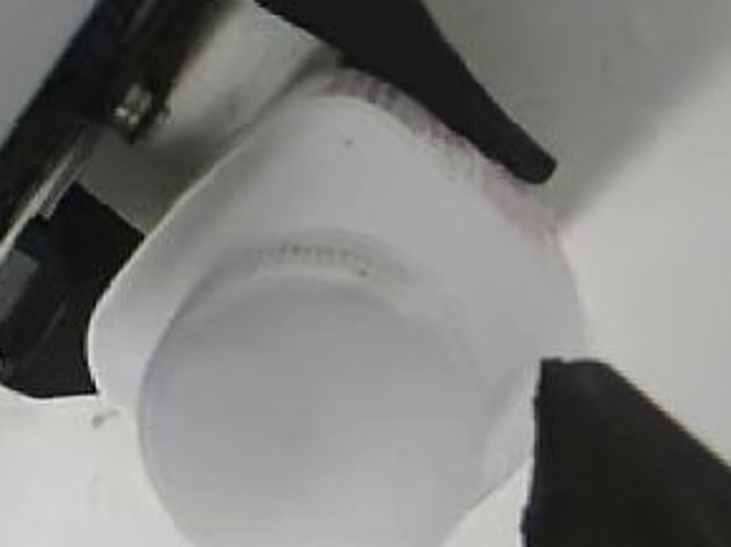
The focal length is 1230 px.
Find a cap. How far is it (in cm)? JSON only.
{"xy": [318, 434], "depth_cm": 13.4}
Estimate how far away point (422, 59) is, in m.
0.20
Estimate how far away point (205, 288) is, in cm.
14.1
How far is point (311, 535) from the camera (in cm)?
13.6
